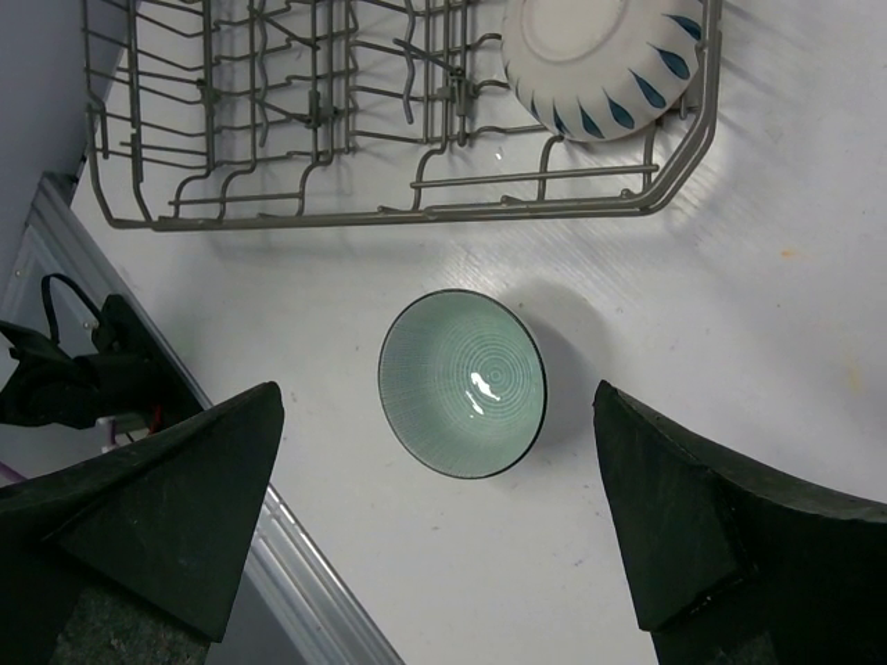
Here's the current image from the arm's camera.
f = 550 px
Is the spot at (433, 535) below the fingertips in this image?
Yes
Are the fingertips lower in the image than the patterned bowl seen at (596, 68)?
Yes
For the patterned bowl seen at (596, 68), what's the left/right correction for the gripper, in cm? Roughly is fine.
Right: 7 centimeters
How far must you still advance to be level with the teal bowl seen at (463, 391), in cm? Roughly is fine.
Around 12 centimeters
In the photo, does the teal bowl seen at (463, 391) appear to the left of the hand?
No
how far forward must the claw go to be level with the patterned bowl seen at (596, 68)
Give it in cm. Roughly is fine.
Around 19 centimeters
